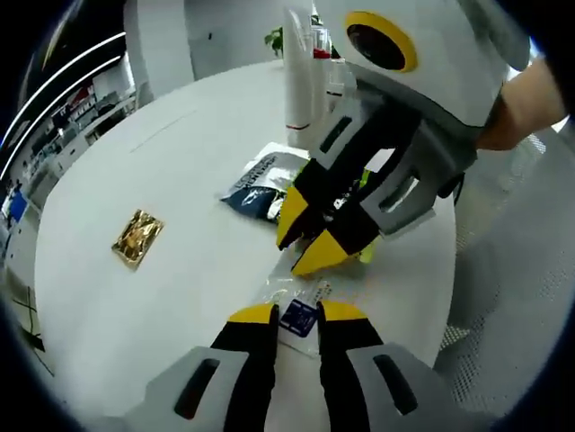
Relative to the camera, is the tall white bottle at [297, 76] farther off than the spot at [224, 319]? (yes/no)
yes
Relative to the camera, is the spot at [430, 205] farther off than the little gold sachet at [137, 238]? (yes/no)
no
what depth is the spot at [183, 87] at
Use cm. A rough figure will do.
73 centimeters
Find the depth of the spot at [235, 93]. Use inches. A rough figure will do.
19 inches
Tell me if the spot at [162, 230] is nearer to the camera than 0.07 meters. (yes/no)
no
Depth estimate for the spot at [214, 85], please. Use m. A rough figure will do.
0.62 meters
